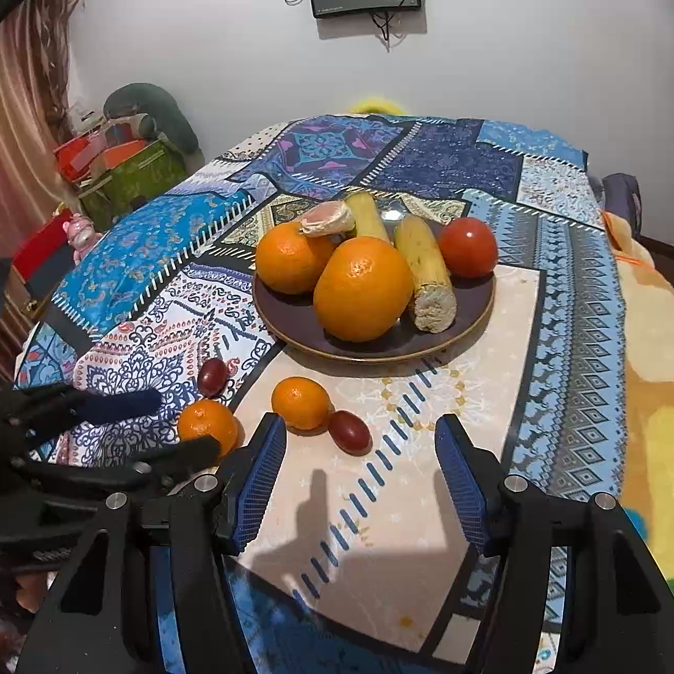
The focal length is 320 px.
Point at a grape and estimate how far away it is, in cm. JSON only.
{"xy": [350, 432], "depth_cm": 16.8}
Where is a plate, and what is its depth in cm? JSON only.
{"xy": [285, 317], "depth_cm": 22.7}
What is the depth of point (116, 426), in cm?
18.2
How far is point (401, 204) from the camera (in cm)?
35.3
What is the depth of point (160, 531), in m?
0.060
